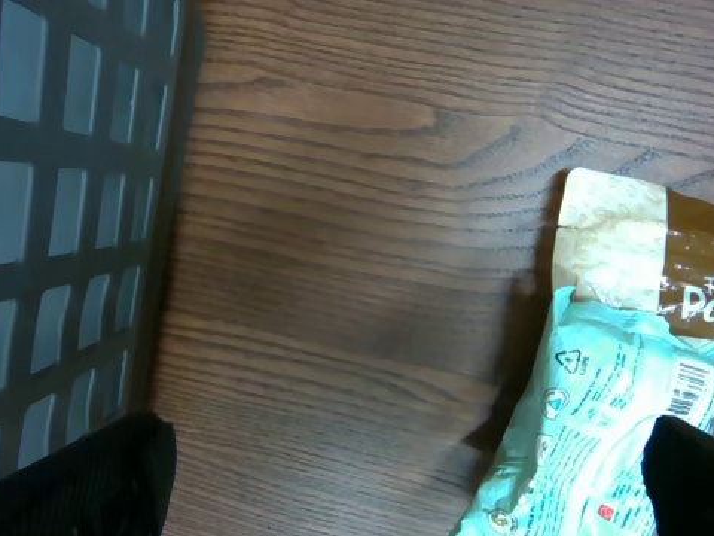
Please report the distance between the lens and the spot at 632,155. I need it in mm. roughly 210 mm
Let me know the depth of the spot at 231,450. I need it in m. roughly 0.258 m
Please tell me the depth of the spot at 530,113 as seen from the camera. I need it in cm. roughly 21.6 cm
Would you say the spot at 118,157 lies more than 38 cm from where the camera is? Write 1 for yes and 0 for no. 0
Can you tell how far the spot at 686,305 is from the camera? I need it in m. roughly 0.182 m
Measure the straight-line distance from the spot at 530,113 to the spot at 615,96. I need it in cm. roughly 3.9 cm
